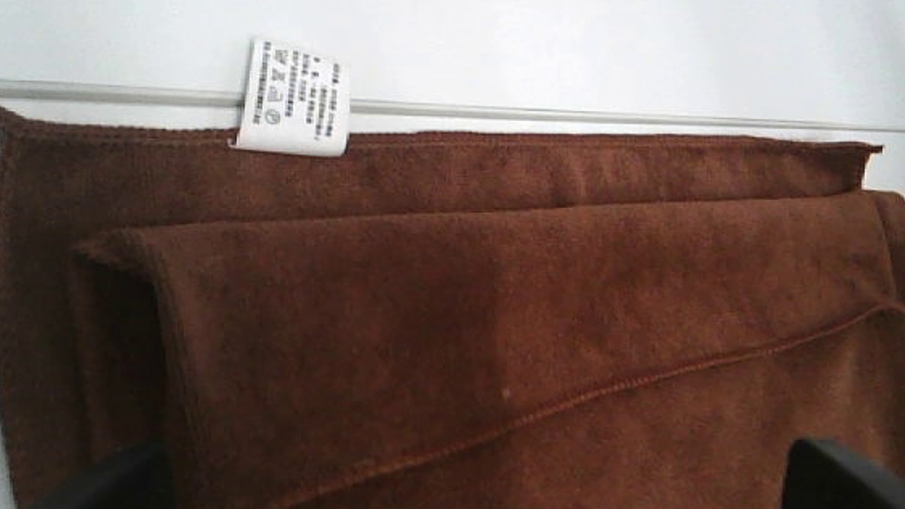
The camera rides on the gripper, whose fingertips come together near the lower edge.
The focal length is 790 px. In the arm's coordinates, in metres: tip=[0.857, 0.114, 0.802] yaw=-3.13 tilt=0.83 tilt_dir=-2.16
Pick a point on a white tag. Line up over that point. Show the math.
White tag: at (297, 91)
Spot straight below the gripper: (294, 507)
Error right in the image ≈ -0.008 m
Error up in the image ≈ 0.106 m
Image right, in the arm's axes = (cos(yaw), sin(yaw)) = (cos(-3.13), sin(-3.13)) = (-1.000, -0.012)
Image up, in the arm's axes = (-sin(yaw), cos(yaw)) = (0.012, -1.000)
Move = error right × image right + error up × image up = -0.008 × (-1.000, -0.012) + 0.106 × (0.012, -1.000) = (0.009, -0.106) m
New position = tip + move = (0.857, 0.114) + (0.009, -0.106) = (0.866, 0.008) m
Distance to move = √(0.009² + (-0.106)²) = 0.106 m
Already lined up (within 0.02 m)? 0.106 ≥ 0.02, so no
